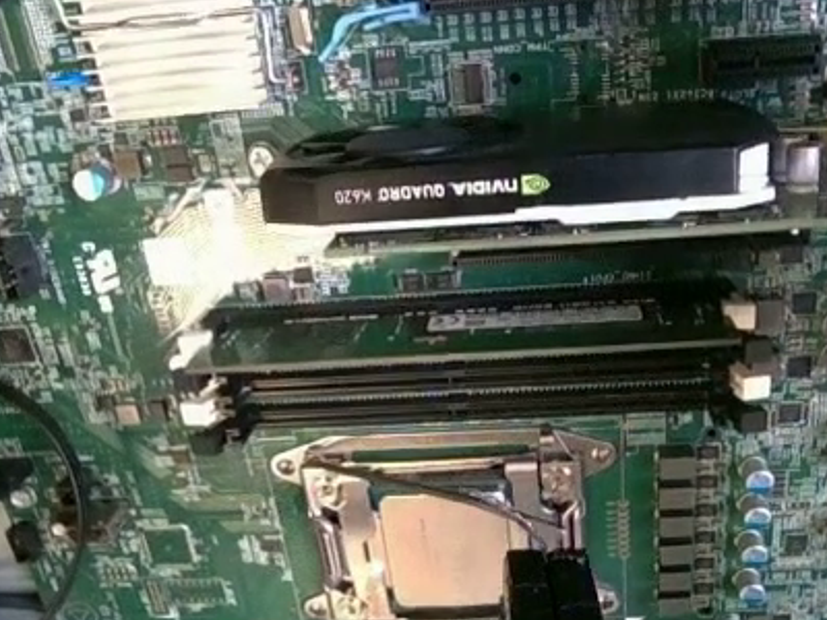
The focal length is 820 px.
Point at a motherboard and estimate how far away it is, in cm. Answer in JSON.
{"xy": [658, 391], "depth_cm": 22.6}
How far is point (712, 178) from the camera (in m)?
0.135
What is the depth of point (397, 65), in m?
0.198
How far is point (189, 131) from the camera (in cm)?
20.8
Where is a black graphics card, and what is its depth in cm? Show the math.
Pixel: (602, 166)
Edges: (261, 188), (768, 156)
Apparent size = √((768 - 261)² + (188 - 156)²) = 508 px
Real size ≈ 8.8 cm
Depth = focal length × real size / apparent size = 820 × 8.8 / 508 = 14.2 cm
